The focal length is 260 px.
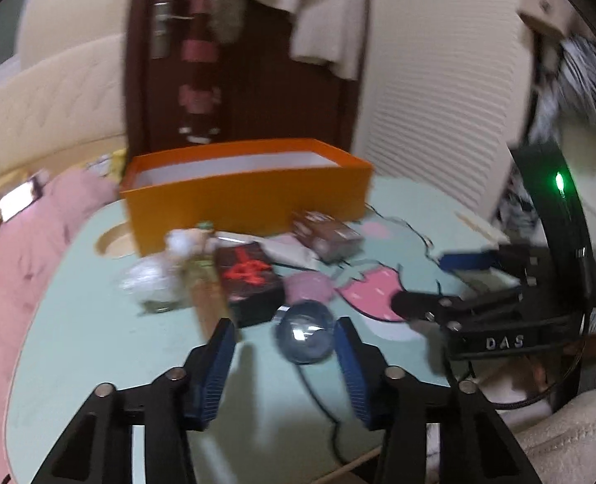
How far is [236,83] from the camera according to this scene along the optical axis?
653mm

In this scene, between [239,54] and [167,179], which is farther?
[239,54]

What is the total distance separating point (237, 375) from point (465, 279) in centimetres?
21.4

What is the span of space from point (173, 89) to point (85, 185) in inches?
14.57

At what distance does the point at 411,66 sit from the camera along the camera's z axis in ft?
1.98

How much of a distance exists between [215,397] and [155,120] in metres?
0.80

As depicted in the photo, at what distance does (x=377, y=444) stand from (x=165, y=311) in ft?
0.49

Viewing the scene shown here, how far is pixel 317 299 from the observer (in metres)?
0.16

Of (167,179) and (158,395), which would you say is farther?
(167,179)

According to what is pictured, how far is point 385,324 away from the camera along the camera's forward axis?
0.514 feet

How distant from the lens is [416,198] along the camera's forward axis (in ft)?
1.22

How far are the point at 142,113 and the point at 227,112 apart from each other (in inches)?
10.45

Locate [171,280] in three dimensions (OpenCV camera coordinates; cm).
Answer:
(-7.8, 2.3, 14.2)

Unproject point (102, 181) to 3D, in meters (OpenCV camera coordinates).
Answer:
(-0.497, -0.166, 0.501)

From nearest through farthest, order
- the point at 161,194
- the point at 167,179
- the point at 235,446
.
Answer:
1. the point at 235,446
2. the point at 161,194
3. the point at 167,179

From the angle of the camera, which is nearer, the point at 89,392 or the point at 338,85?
the point at 89,392

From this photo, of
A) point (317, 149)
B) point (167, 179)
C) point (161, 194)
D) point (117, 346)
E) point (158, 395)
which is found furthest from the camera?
point (317, 149)

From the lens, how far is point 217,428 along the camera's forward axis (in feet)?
0.30

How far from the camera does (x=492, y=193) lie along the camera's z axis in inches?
18.72

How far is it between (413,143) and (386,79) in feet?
0.86

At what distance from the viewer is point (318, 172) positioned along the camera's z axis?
22.0 centimetres

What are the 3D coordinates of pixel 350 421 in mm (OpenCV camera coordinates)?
(27, 87, 101)

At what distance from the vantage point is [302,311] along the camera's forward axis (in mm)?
132
